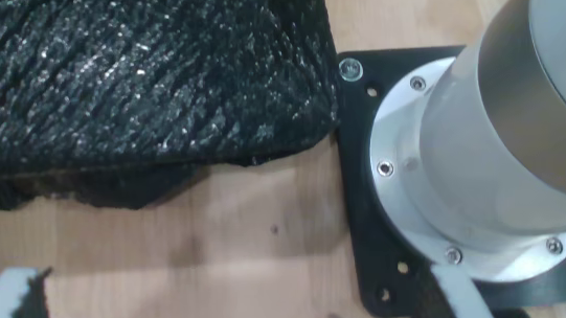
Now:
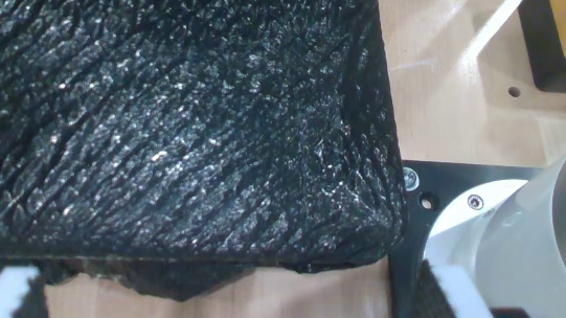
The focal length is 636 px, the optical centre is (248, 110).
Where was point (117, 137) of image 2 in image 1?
[43, 52]
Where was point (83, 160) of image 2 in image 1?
[10, 79]
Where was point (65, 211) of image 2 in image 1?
out of view
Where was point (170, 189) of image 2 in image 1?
[103, 99]
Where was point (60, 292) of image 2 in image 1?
[18, 217]
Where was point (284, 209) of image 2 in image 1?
[219, 105]
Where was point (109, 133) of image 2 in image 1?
[34, 49]
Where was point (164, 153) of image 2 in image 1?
[93, 63]
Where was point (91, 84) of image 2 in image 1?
[9, 1]
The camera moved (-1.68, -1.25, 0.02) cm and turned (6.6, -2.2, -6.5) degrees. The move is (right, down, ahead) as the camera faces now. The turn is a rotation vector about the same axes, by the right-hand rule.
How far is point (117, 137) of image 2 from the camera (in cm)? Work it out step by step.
Match in image 1: (43, 52)
Lens distortion: small
Without the rotation = (43, 52) rotated by (-6.6, 2.2, 6.5) degrees = (74, 104)
Shift in x = 74 − 117 = -43 px
Pixels from centre = 74 − 248 = -174 px
Depth = (focal length × move right − pixels from centre × move ahead) ÷ shift = (636 × (-1.68) − (-174) × 0.02) ÷ (-43) = (-1068.48 − (-3.48)) ÷ (-43) = -1065 ÷ (-43) = 24.8 cm
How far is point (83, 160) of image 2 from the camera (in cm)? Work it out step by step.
Match in image 1: (10, 79)
Lens distortion: small
Without the rotation = (10, 79) rotated by (-6.6, 2.2, 6.5) degrees = (39, 127)
Shift in x = 39 − 83 = -44 px
Pixels from centre = 39 − 248 = -209 px
Depth = (focal length × move right − pixels from centre × move ahead) ÷ shift = (636 × (-1.68) − (-209) × 0.02) ÷ (-44) = (-1068.48 − (-4.18)) ÷ (-44) = -1064.3 ÷ (-44) = 24.2 cm
